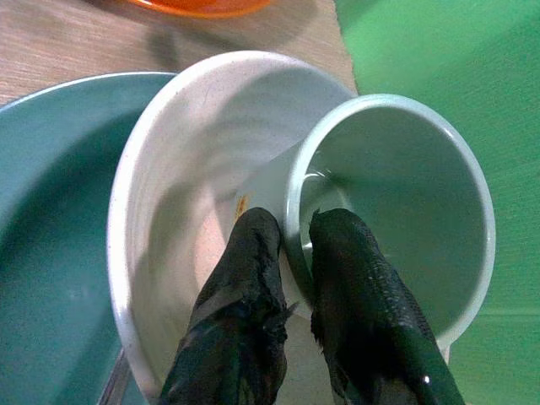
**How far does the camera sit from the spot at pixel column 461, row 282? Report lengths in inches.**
It's 4.4in away.

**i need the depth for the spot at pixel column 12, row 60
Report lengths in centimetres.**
Somewhere near 12.6cm.

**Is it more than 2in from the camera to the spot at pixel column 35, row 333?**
Yes

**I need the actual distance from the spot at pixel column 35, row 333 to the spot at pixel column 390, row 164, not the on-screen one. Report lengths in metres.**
Best guess: 0.135m.

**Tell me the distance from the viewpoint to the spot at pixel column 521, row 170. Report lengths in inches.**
The camera is 6.9in from the spot at pixel column 521, row 170.

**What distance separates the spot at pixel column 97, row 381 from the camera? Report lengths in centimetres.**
Somewhere near 11.3cm.

